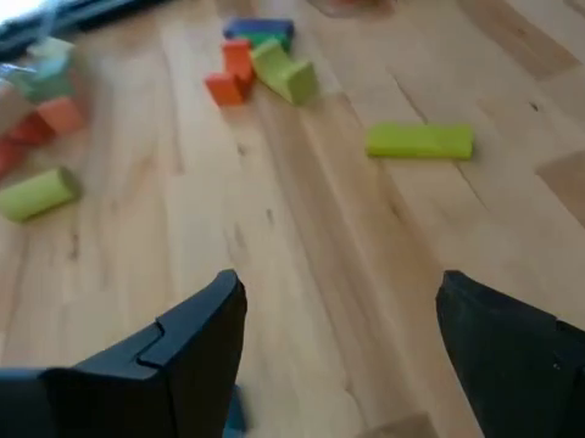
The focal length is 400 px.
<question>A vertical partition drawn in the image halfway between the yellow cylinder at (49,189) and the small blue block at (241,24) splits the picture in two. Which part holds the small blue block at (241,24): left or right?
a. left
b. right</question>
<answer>b</answer>
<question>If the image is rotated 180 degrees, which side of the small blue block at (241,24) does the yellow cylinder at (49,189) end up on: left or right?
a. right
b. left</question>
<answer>a</answer>
